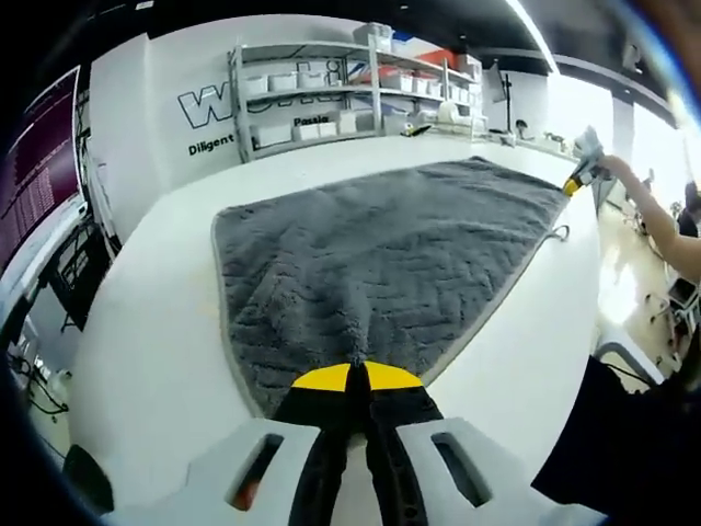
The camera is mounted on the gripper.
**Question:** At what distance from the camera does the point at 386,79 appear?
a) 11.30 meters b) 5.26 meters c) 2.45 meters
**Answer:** c

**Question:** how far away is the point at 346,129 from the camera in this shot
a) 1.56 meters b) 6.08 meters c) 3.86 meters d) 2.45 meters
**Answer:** d

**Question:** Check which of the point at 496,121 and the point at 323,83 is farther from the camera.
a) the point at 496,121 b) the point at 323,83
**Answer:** a

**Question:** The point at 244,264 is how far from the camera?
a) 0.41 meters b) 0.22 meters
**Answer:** b

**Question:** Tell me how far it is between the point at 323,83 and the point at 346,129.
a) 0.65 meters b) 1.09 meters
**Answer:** a

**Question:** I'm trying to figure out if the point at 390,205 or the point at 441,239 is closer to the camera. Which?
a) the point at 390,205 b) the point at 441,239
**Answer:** b

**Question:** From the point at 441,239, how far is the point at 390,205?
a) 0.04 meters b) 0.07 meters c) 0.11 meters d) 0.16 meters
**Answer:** c

